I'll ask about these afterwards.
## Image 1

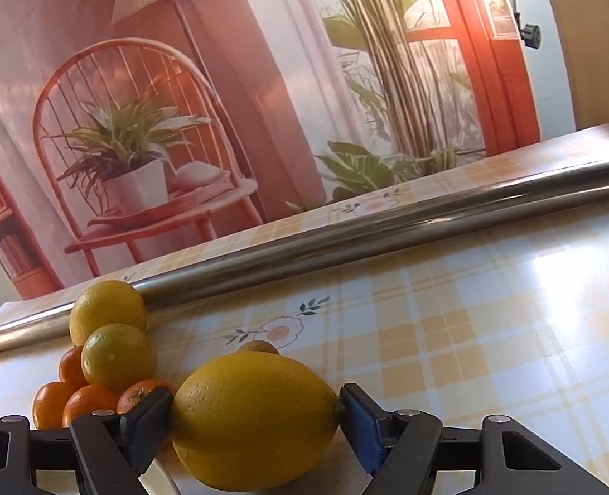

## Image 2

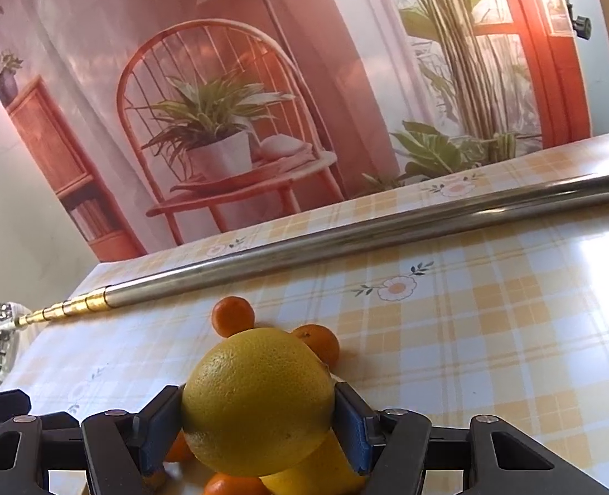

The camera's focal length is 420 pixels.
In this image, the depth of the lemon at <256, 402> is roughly 11.3 centimetres.
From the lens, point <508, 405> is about 19.8 centimetres away.
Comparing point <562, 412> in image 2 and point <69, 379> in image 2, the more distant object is point <69, 379> in image 2.
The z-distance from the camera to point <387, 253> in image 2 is 36.6 centimetres.
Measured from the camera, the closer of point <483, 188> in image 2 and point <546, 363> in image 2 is point <546, 363> in image 2.
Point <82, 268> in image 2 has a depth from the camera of 126.6 centimetres.
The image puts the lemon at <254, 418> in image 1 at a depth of 10.9 centimetres.
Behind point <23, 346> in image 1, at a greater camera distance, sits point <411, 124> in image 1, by 26.9 centimetres.
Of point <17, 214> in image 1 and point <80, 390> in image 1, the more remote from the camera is point <17, 214> in image 1.
